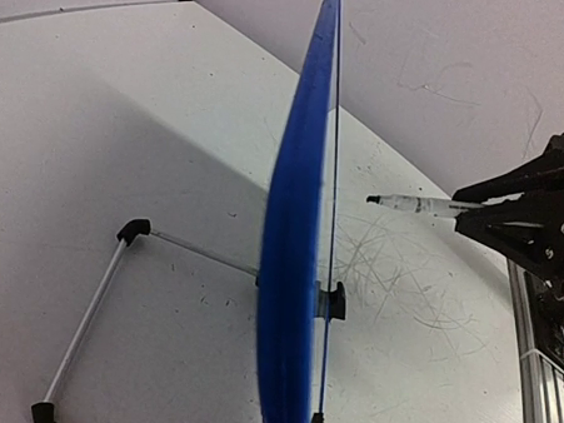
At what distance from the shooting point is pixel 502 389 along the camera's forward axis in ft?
1.246

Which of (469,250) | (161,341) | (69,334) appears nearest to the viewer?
(69,334)

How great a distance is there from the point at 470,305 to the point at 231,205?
30.7 cm

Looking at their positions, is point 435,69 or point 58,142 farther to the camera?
point 435,69

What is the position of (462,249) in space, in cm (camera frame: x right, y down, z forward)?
(25.0, 5.2, 55.4)

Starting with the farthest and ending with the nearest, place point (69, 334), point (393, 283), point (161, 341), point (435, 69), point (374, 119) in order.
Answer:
point (374, 119) > point (435, 69) > point (393, 283) > point (161, 341) > point (69, 334)

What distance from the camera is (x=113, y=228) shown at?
0.277 meters

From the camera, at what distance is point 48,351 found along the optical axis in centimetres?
19.5

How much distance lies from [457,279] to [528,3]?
446 millimetres

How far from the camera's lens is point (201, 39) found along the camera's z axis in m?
0.582

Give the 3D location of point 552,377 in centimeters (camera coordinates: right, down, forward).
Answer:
(33.8, 20.7, 43.2)

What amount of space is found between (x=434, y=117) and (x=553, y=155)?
46.7 centimetres

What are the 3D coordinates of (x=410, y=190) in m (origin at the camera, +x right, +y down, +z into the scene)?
(0.186, -0.030, 0.596)

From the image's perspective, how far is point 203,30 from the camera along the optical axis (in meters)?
0.612

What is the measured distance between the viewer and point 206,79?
0.502m

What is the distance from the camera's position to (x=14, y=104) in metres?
0.299

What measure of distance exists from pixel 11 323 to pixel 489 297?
20.66 inches

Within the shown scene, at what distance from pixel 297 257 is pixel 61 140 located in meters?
0.314

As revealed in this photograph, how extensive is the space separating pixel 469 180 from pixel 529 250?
0.497m

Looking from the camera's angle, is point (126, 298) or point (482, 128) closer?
point (126, 298)

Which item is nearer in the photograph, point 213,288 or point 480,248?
point 213,288

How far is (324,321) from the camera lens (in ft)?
1.036

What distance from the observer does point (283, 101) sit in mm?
569
